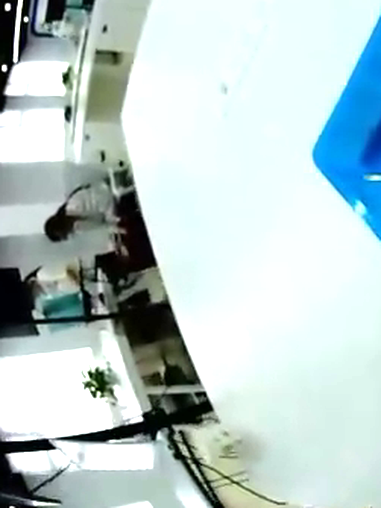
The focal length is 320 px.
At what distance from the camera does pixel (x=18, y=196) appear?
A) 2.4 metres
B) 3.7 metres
B
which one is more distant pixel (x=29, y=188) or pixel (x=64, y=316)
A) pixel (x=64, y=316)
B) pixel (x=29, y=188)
B
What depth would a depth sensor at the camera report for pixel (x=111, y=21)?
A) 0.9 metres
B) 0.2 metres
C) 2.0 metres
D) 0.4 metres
C
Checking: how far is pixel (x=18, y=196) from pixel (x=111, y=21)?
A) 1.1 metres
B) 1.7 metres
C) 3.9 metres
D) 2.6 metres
D
